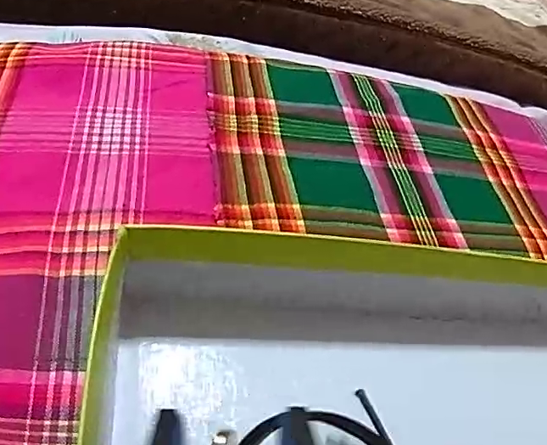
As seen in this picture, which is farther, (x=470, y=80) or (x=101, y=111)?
(x=470, y=80)

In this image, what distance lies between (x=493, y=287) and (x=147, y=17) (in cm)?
31.6

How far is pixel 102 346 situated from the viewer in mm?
118

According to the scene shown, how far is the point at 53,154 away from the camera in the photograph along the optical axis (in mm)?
198

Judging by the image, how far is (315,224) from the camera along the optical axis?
0.204m

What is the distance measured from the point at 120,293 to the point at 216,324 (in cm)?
3.3

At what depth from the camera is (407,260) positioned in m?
0.163

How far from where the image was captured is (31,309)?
0.488ft

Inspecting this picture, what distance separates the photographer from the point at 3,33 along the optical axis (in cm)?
33.6

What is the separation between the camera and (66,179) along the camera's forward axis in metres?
0.191

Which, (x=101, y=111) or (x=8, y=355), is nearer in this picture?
(x=8, y=355)

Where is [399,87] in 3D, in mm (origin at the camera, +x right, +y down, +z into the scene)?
(75, -81, 298)

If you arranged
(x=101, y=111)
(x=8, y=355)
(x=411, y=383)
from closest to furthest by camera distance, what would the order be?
(x=8, y=355) < (x=411, y=383) < (x=101, y=111)

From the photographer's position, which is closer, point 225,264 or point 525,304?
point 225,264

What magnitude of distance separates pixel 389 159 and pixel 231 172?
8.1cm

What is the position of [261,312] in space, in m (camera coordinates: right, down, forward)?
(-0.004, 0.028, 0.162)

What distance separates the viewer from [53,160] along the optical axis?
19.5 cm

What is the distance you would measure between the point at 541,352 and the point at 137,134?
0.621ft

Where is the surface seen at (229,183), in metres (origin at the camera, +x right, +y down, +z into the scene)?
(-0.017, -0.016, 0.208)

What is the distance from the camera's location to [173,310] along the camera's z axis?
15.4 centimetres

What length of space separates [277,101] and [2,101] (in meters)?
0.133

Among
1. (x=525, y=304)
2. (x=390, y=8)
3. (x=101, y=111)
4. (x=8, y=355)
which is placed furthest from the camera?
(x=390, y=8)

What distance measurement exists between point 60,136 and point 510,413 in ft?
0.678
